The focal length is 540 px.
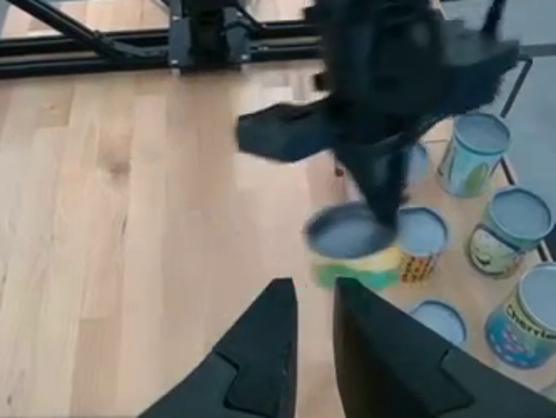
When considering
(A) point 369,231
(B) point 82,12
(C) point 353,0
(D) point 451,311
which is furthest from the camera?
(B) point 82,12

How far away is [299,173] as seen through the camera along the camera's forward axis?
0.732 meters

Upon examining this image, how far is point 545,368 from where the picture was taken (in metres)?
0.539

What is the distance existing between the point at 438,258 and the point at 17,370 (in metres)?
0.464

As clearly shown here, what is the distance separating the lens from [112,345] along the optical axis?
1.939ft

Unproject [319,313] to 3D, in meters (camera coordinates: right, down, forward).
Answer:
(0.047, 0.118, 0.617)

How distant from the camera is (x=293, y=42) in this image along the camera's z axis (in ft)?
2.844

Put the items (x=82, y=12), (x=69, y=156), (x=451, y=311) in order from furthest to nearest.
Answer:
(x=82, y=12), (x=69, y=156), (x=451, y=311)

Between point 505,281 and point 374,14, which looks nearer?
point 374,14

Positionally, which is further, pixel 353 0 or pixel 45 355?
pixel 45 355

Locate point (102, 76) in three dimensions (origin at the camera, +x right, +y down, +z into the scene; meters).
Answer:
(-0.274, -0.207, 0.836)

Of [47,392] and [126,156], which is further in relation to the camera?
[126,156]

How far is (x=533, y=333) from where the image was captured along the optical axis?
48.2cm

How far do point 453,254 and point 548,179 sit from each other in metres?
1.407

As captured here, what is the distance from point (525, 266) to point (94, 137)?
22.94 inches

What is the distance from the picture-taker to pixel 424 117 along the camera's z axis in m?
0.318

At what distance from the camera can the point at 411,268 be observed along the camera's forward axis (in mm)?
568

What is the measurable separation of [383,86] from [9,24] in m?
0.806

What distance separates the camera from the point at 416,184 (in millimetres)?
669

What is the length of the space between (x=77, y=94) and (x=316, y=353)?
52.9cm

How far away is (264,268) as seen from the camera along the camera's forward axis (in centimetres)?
64.9

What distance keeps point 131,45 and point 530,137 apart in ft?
5.102

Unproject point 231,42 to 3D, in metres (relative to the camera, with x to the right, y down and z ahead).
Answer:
(-0.072, -0.255, 0.828)
